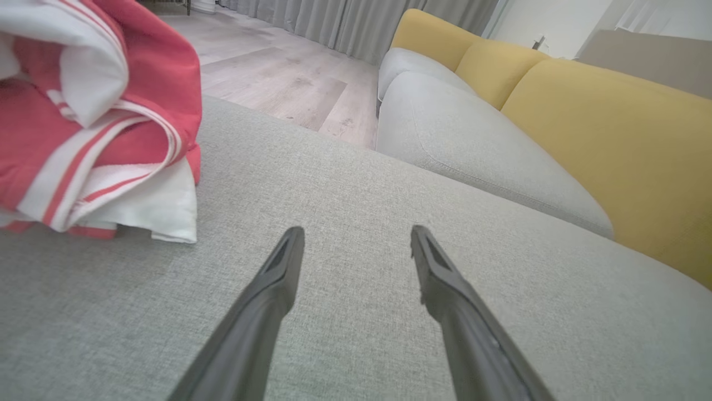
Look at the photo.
The camera's distance to point (64, 352) comes out to 113 mm.
Measured from the camera, the farther of point (266, 223) and point (439, 386) is point (266, 223).
Of point (93, 282) and point (223, 185), the one nearer the lens is point (93, 282).
From where the picture was taken, point (583, 144) is about 884 mm away.
Point (381, 116) sits 1279 mm from the camera.
